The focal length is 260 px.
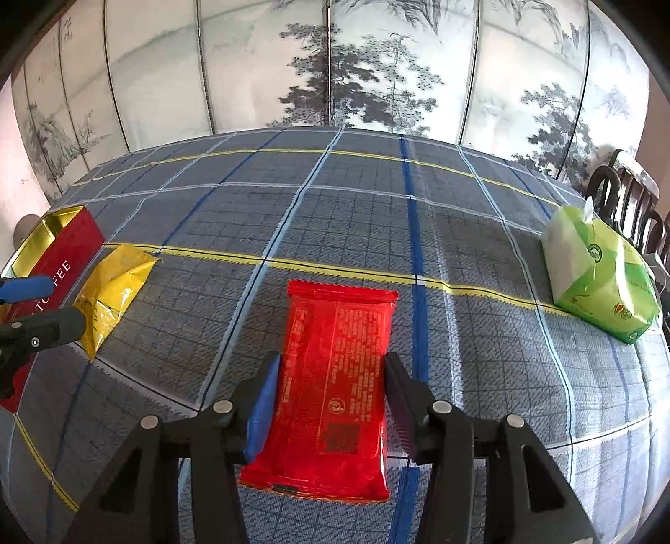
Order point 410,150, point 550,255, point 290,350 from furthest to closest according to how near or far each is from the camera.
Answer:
point 410,150, point 550,255, point 290,350

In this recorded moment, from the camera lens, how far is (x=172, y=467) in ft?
0.176

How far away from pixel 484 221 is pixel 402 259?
0.115m

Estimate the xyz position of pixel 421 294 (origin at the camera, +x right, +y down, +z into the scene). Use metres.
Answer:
(0.057, 0.003, 0.155)

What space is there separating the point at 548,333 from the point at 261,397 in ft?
0.608

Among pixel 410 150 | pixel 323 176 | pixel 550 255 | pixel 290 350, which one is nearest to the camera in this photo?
pixel 290 350

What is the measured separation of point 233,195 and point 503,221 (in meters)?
0.280

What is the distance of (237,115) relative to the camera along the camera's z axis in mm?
777

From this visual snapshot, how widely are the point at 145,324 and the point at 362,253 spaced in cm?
15.9

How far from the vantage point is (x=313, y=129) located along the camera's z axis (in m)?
0.394

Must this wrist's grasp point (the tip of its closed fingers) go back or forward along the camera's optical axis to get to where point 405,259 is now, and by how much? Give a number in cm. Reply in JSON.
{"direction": "forward", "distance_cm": 4.6}

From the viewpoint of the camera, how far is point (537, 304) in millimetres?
148

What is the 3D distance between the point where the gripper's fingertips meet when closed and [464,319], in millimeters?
84

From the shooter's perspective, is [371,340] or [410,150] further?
[410,150]

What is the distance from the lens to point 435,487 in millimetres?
43

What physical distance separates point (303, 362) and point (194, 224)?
0.574ft

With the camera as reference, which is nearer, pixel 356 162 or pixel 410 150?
pixel 356 162

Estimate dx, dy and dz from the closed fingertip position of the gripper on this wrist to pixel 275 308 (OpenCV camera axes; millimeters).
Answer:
(-34, -25, 21)

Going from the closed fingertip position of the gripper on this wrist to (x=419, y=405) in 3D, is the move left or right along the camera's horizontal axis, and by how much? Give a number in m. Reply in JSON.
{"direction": "right", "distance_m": 0.029}

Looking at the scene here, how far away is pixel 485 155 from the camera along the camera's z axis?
359 millimetres

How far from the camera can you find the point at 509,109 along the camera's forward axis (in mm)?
589

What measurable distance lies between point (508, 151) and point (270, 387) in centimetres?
112.3

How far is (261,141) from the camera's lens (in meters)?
0.355

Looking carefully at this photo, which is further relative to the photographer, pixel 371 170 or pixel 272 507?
pixel 371 170

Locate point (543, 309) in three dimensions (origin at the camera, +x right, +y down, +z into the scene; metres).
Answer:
(0.163, 0.015, 0.146)

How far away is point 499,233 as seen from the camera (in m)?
0.202

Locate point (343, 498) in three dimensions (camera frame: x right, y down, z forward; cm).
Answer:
(0.5, 7.9, 7.3)
